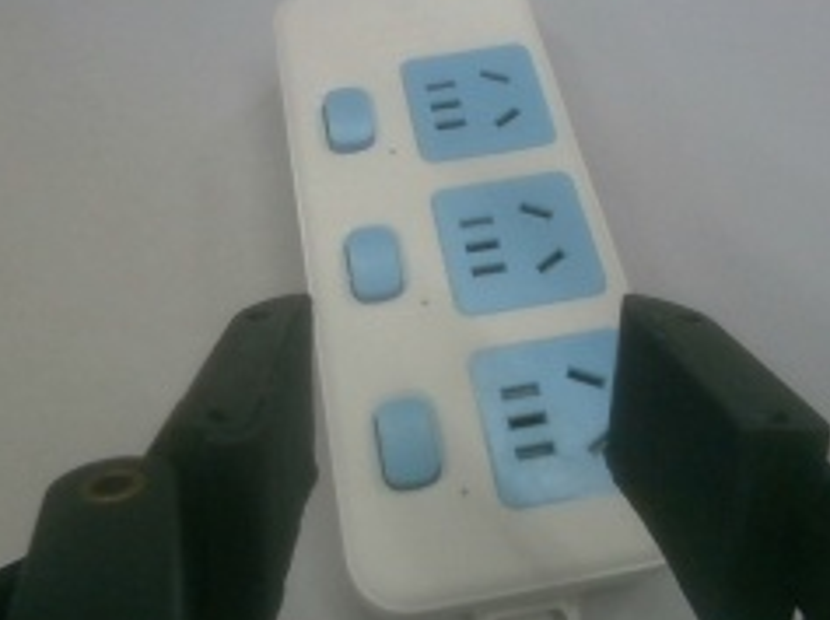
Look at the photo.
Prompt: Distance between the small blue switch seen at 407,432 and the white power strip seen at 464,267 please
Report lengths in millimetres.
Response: 41 millimetres

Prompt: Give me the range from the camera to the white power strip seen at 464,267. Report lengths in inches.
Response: 6.8 inches

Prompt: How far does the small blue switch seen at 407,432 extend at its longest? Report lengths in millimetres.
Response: 18 millimetres

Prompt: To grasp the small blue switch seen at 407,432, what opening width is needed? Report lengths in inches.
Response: 0.5 inches

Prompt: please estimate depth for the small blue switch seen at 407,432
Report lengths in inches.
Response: 6.1 inches

